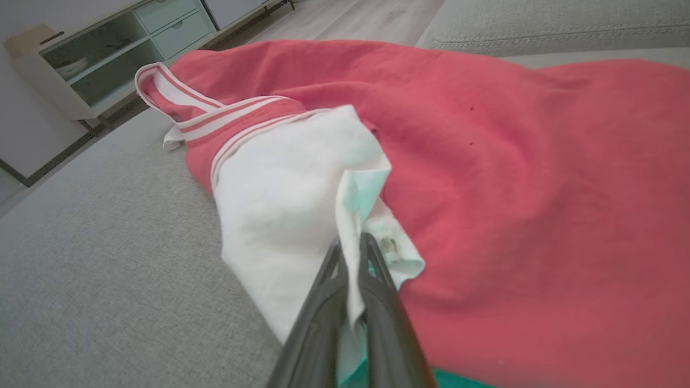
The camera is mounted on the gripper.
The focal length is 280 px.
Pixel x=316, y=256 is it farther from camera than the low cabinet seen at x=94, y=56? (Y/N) N.
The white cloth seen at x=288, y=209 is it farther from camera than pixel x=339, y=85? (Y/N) N.
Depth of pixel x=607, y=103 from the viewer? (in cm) 10.9
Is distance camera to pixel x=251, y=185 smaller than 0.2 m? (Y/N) Y.
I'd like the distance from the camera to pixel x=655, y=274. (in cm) 6.8
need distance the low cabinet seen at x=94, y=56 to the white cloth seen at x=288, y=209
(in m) 2.130
